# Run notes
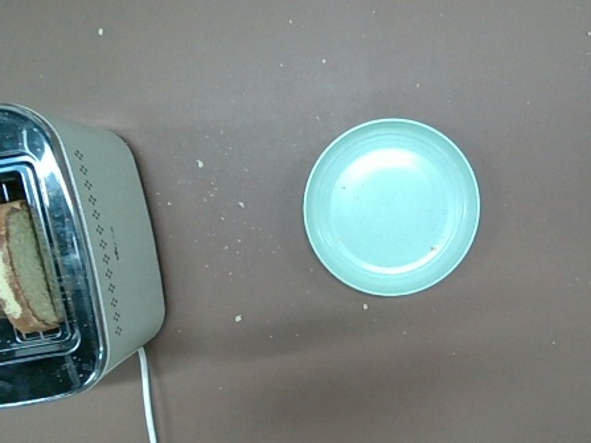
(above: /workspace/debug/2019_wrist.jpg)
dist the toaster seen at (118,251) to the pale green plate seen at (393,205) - 0.296 m.
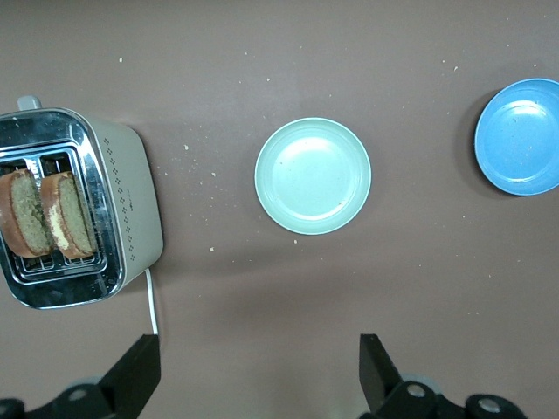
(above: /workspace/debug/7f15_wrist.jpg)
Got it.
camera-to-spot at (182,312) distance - 0.624 m.
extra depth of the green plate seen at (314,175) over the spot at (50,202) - 0.222 m.
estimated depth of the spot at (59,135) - 0.399 m.
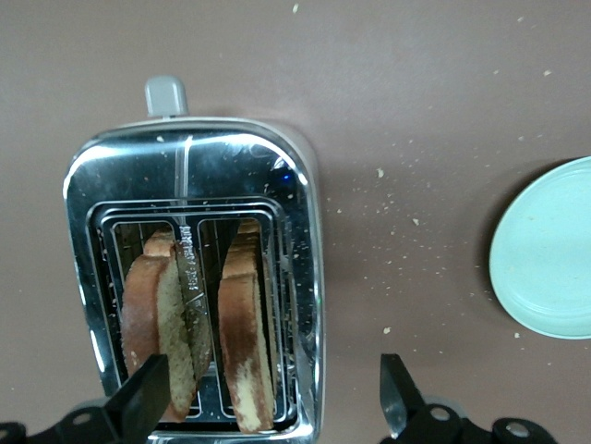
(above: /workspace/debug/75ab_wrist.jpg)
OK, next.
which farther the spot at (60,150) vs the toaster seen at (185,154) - The spot at (60,150).
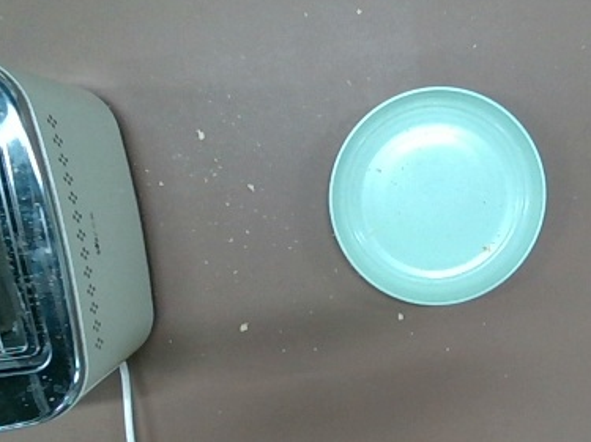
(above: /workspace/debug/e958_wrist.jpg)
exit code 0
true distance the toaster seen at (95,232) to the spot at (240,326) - 0.180 m.
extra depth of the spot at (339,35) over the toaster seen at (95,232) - 0.092 m.
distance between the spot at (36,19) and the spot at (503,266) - 0.474 m.
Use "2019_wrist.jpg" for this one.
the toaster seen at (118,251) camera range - 0.494 m.
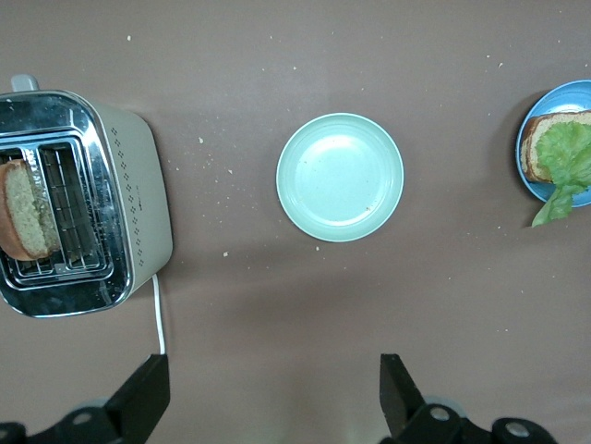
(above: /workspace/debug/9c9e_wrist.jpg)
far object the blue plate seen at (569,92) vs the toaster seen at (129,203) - The blue plate.
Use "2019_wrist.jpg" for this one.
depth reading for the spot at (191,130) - 0.602 m.
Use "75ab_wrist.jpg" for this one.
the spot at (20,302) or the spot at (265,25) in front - The spot at (265,25).
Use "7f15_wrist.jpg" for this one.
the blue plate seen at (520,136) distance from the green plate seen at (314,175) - 0.369 m.
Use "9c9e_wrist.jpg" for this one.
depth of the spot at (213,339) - 0.614 m.
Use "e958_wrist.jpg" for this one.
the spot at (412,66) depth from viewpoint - 0.562 m.
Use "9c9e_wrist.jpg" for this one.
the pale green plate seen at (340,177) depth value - 0.570 m.
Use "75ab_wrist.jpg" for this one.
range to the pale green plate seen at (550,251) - 0.380 m.
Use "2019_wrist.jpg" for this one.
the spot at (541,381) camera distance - 0.591 m.
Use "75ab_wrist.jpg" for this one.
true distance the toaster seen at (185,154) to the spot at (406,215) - 0.261 m.
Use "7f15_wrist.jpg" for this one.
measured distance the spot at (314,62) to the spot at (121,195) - 0.374 m.
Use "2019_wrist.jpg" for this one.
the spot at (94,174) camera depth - 0.479 m.
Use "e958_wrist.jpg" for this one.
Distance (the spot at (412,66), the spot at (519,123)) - 0.110 m.
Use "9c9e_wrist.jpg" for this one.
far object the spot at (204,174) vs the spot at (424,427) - The spot at (204,174).
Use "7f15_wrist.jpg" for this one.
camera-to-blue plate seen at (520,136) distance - 0.590 m.
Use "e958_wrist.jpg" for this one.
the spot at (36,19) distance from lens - 0.582 m.
